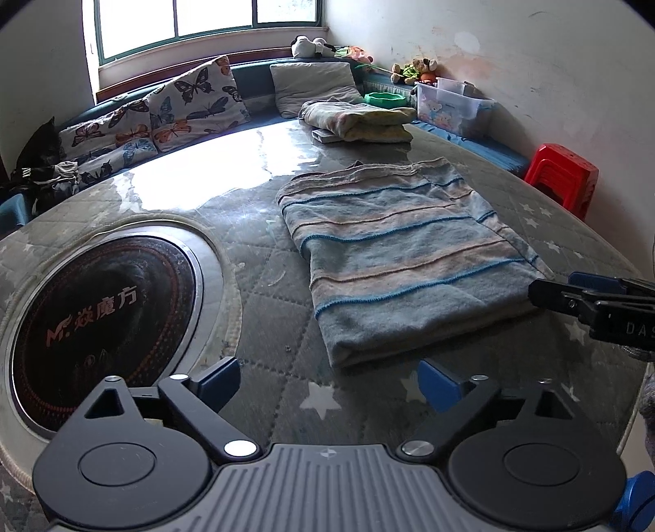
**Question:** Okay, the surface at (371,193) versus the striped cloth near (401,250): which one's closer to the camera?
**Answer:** The striped cloth near (401,250) is nearer.

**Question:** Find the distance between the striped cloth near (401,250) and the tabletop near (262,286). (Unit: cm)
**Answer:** They're about 11.2 centimeters apart.

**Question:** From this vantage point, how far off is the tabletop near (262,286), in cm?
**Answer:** I'd estimate 23.4 centimeters.

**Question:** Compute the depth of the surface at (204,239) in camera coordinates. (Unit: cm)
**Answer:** The camera is 28.2 centimeters from the surface at (204,239).

